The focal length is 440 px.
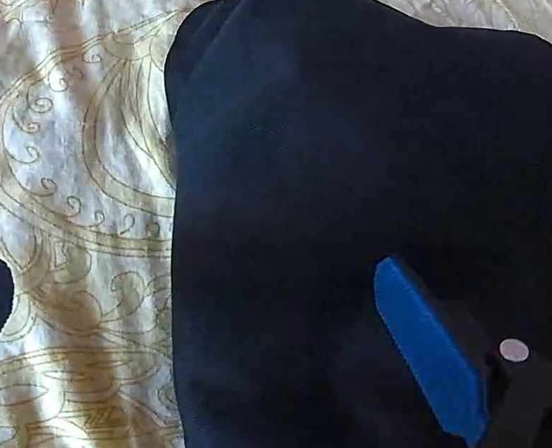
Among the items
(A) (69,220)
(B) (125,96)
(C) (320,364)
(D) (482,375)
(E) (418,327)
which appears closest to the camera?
(D) (482,375)

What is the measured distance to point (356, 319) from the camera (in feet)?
0.38

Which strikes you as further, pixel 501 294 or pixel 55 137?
pixel 55 137

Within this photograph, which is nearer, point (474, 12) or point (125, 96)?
point (125, 96)

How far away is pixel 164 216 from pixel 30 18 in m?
0.11

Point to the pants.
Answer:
(383, 172)

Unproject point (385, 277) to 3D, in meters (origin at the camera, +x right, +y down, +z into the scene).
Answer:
(0.029, 0.015, 0.112)

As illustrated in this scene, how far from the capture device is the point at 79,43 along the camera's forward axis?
0.16 meters

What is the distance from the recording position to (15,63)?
0.484 ft

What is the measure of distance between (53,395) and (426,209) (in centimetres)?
12.7

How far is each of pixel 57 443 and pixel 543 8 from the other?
0.61m

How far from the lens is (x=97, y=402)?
12.3 cm

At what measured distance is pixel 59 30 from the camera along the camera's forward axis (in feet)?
0.53

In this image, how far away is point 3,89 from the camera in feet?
0.47

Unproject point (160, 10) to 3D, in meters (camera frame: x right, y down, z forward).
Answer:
(-0.054, -0.102, 0.184)

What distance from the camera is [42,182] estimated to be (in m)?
0.14

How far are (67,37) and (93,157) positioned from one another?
6.1 cm

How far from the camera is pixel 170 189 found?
15.8cm
